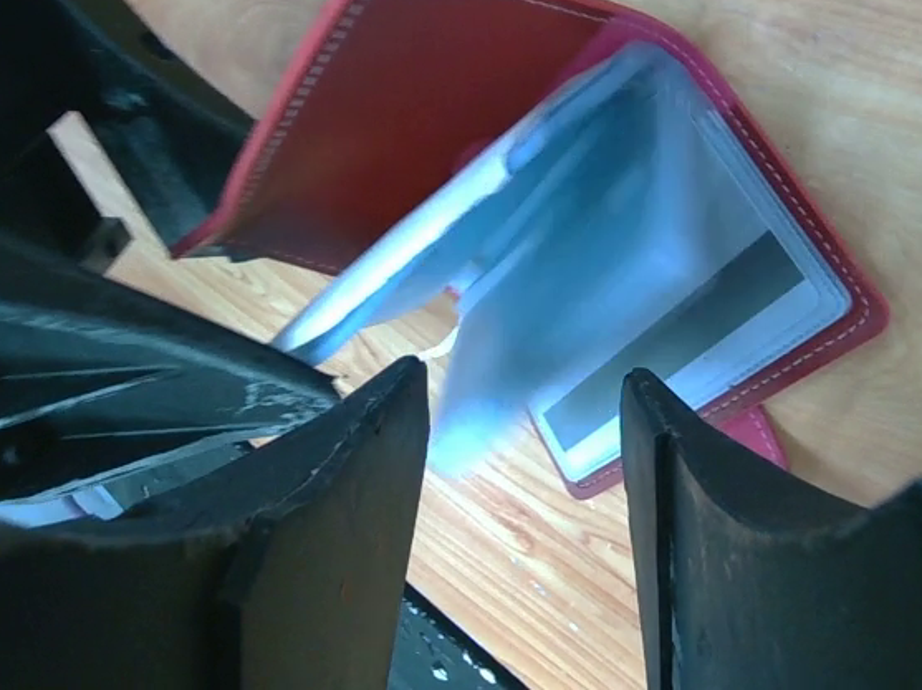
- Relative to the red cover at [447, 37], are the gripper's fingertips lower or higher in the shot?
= lower
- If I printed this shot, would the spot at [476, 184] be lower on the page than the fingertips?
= no
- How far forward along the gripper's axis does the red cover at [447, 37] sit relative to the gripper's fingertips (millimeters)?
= 37
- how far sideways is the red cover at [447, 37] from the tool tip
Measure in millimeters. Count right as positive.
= -13
